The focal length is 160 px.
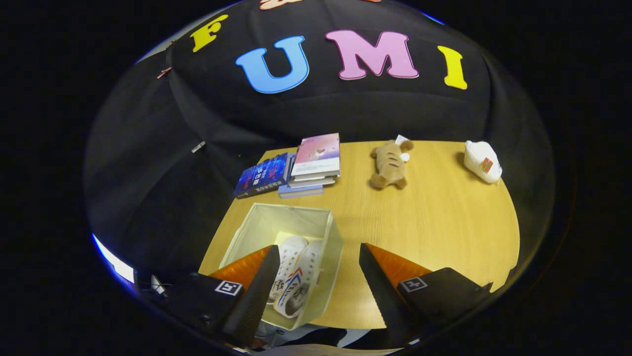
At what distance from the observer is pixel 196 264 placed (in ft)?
2.138

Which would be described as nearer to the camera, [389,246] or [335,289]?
[335,289]

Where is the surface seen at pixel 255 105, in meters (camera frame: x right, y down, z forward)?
(-0.330, -0.460, 0.688)

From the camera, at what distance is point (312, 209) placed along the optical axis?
297 mm

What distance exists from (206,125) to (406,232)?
3.801 ft

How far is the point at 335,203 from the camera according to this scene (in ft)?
1.654

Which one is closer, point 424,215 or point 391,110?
point 424,215

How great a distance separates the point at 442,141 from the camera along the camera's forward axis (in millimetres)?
652

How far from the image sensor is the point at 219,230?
0.543 m

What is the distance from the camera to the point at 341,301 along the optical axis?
0.900ft

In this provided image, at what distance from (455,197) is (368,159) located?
1.243 feet

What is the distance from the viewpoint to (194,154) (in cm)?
76.9

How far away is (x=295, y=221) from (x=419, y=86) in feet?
2.523

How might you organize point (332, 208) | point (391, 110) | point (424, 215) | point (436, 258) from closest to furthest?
point (436, 258) → point (424, 215) → point (332, 208) → point (391, 110)

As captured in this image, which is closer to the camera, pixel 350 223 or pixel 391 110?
pixel 350 223

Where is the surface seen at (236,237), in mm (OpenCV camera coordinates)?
(-180, 129, 297)

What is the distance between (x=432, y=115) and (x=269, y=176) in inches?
31.57

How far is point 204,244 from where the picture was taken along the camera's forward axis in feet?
2.507

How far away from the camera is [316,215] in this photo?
12.33 inches

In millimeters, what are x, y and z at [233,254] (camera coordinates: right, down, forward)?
(-180, 168, 273)

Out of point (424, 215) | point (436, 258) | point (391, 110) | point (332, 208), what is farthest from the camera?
point (391, 110)

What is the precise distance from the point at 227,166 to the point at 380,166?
94.9 centimetres

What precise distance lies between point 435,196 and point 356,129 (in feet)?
1.647
